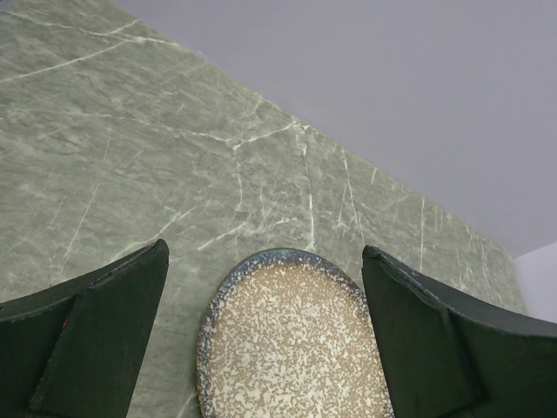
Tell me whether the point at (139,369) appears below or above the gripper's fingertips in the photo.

below

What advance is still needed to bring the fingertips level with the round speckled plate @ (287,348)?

4.3 cm

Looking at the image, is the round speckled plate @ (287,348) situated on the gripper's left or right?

right

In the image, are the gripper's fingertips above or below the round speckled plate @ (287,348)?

above

